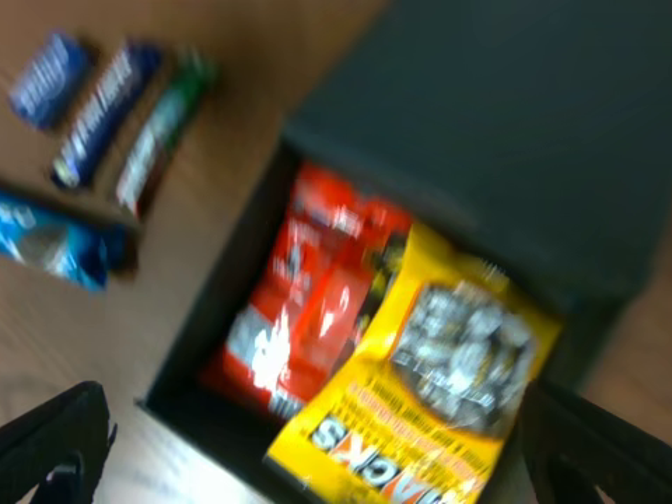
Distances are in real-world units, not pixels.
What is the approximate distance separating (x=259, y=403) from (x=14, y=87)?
0.360 m

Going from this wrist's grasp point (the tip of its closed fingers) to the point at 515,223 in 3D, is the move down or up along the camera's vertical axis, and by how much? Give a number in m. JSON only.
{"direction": "up", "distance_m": 0.048}

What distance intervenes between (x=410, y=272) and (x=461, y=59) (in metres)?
0.140

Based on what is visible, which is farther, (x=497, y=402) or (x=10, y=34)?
(x=10, y=34)

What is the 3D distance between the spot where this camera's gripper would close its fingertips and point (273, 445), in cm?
17.8

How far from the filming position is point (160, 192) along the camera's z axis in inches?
13.92

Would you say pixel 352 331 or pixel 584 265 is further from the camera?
pixel 352 331

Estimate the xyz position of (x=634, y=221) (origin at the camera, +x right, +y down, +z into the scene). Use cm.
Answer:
(14.8, -1.5, 23.3)

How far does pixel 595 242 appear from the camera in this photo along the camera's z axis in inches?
8.92

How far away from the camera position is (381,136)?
0.252 m

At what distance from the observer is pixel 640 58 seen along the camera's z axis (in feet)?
0.976

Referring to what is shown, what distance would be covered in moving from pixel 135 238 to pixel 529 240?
0.285 m

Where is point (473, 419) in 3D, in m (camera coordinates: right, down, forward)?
(0.073, 0.089, 0.246)

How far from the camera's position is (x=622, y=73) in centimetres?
29.0

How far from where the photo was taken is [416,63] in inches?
11.15

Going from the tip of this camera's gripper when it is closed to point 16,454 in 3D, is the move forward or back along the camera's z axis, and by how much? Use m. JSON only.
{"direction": "back", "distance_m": 0.030}

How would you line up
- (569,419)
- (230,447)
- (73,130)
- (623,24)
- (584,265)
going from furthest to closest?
(73,130)
(623,24)
(230,447)
(584,265)
(569,419)

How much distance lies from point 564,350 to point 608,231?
70 mm

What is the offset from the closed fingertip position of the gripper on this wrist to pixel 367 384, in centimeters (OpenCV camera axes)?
(2.3, 3.8, 15.5)

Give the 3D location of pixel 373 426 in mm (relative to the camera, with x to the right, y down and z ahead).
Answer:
(20, 94, 246)

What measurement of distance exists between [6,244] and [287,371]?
0.239 m

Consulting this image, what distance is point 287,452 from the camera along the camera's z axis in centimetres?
25.3

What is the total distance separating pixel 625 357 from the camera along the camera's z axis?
0.287 metres

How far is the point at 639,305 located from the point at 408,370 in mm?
154

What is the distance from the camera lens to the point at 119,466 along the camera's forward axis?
33.8cm

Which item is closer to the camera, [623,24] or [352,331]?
[352,331]

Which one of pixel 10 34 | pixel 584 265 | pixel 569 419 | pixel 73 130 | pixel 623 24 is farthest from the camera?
pixel 10 34
